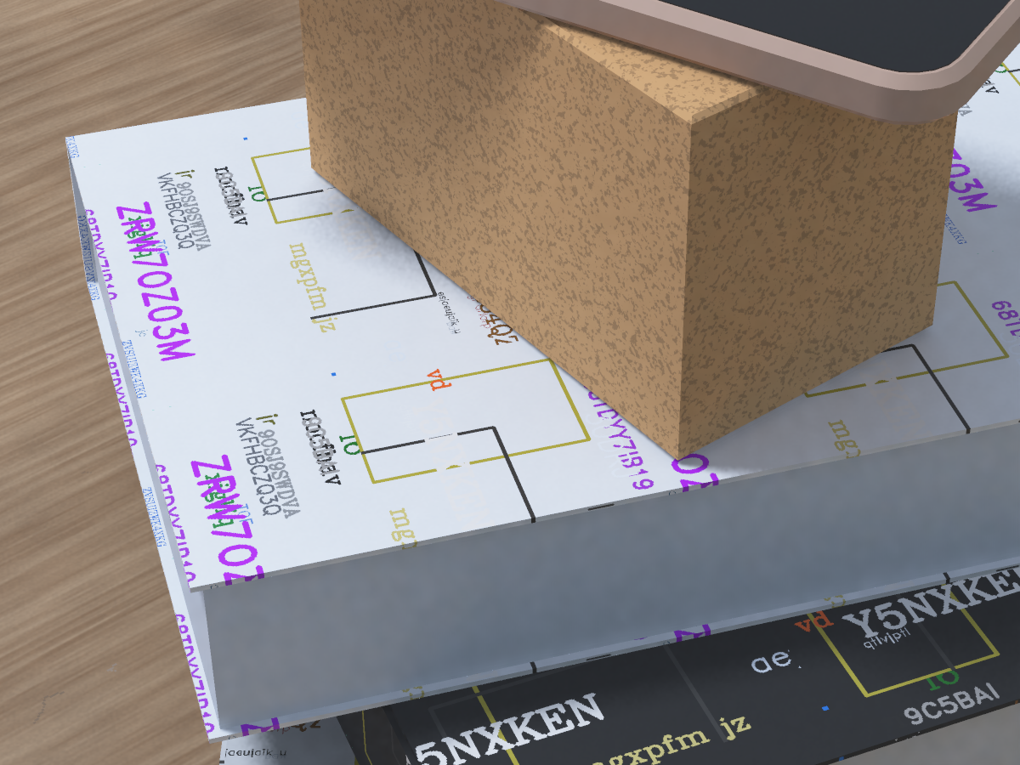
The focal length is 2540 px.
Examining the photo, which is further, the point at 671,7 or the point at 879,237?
the point at 879,237

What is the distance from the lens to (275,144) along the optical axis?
1.491 ft

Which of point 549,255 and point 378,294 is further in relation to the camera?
point 378,294

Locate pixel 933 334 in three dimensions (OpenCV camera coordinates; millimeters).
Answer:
(68, -8, 410)

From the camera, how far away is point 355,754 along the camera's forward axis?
0.424 meters

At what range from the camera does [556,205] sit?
1.261 feet

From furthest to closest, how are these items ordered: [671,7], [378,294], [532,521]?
[378,294] > [532,521] > [671,7]

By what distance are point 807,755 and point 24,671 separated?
0.150 metres

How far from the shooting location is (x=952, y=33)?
0.347m

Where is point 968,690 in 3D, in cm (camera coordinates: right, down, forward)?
(7.1, 4.8, 39.4)

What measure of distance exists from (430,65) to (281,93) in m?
0.207

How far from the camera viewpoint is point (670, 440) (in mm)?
385

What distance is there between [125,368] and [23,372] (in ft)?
0.264

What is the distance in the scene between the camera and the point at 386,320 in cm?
41.4

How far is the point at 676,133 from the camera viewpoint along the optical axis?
1.151 ft

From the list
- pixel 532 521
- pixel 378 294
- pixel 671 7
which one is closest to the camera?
pixel 671 7

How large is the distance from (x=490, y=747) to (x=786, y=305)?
0.081 m

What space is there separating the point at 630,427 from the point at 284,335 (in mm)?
60

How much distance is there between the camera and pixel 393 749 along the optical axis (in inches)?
15.53

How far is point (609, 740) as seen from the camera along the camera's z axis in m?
0.387

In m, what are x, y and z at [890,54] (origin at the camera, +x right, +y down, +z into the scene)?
(0.051, -0.044, 0.343)

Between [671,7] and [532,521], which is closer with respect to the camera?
[671,7]
